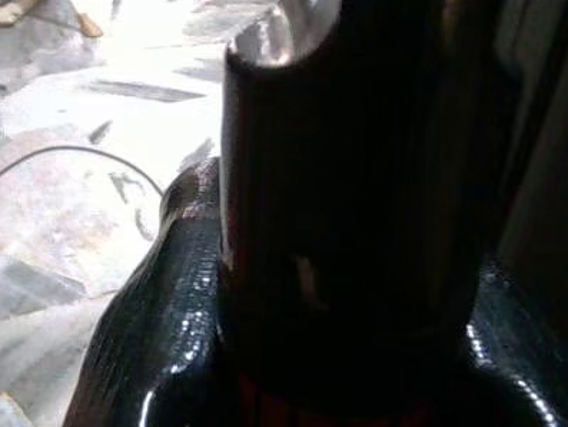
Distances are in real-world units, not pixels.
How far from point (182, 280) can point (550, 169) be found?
0.862 metres

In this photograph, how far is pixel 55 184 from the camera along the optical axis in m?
1.316

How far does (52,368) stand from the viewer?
96.3 centimetres

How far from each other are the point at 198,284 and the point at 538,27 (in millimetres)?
756

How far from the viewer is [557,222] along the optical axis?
879 mm

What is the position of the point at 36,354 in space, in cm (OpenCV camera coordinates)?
(-41.7, 23.6, 98.2)

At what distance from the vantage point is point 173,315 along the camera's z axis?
61 mm

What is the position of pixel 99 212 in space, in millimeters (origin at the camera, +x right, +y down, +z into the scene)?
(-402, -3, 1251)

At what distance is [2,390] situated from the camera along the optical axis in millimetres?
929

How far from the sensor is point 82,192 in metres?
1.298

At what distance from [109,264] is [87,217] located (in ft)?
0.514

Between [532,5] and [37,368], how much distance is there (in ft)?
2.988

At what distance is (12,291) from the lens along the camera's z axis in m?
1.077

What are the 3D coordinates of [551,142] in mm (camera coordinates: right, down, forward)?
(371, -99, 804)

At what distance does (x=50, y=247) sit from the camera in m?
1.168

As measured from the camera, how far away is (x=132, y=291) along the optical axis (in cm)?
6.6
